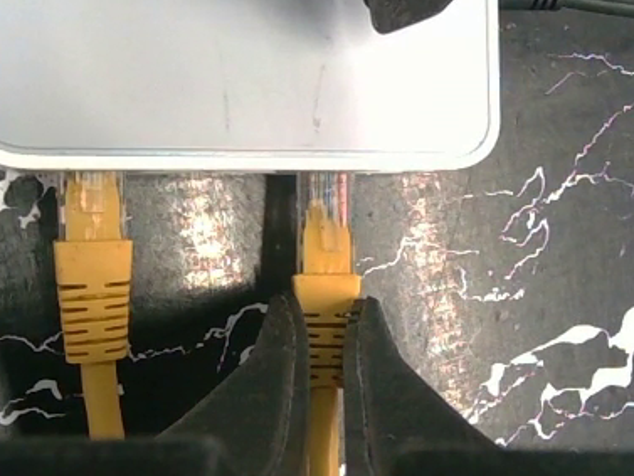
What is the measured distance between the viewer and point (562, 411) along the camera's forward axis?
0.612 feet

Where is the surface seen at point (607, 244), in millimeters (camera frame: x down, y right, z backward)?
(2, 77, -191)

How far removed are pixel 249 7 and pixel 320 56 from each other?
15 mm

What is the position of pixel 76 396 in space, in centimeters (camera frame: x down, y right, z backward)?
(3.1, -4.7, -14.4)

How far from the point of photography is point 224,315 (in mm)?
154

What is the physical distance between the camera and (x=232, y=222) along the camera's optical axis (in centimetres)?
15.4

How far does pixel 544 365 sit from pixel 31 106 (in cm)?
13.4

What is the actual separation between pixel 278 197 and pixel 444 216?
0.041m

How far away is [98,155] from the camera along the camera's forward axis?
0.123 meters

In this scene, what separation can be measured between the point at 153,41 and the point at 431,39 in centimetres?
5.3

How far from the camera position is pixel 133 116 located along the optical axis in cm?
12.4

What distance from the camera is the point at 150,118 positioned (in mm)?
125

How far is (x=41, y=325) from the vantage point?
0.462ft

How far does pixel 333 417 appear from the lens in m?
0.135

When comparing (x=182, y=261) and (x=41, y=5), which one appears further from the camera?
(x=182, y=261)

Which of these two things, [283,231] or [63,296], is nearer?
[63,296]

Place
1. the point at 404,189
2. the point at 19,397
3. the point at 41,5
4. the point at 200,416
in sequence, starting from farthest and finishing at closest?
the point at 404,189 → the point at 19,397 → the point at 41,5 → the point at 200,416

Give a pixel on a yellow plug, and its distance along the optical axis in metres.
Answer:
[325,254], 0.145 metres
